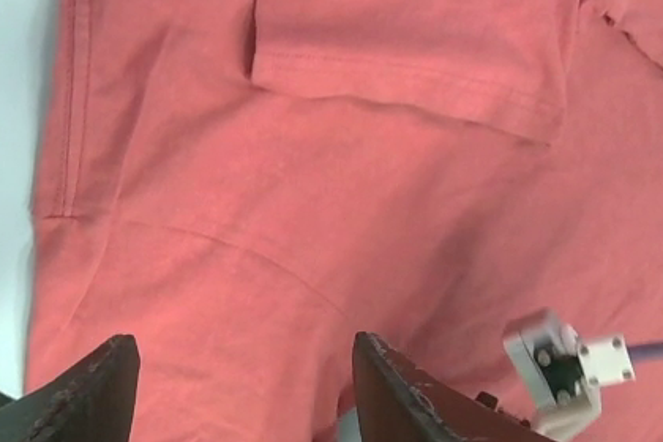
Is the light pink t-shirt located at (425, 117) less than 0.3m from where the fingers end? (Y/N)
Y
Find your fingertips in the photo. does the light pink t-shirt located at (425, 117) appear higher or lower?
higher
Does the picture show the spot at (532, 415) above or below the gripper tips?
below
